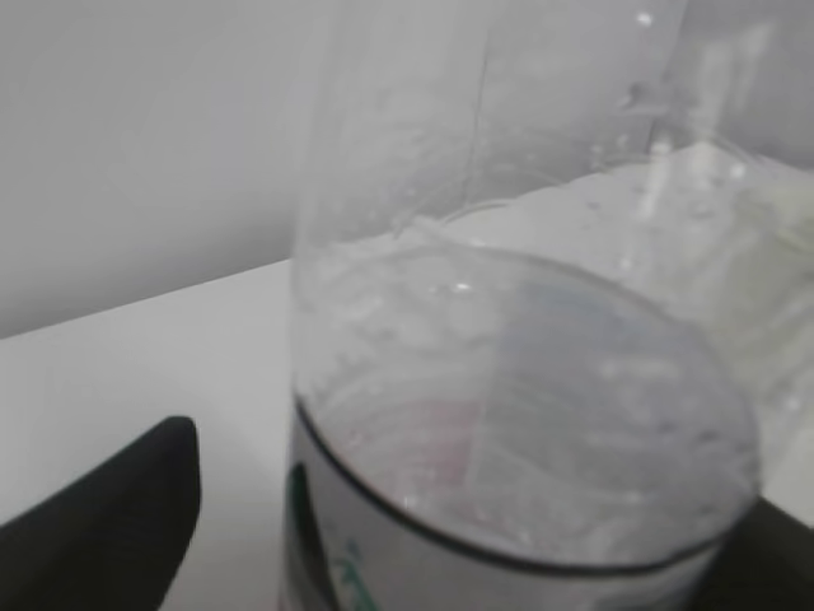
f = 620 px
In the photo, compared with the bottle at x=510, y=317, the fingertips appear lower.
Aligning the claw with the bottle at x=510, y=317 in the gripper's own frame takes 5.3 cm right and 6.7 cm down.
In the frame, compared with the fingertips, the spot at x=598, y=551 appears lower.
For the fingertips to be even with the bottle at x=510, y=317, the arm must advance 21.1 cm.
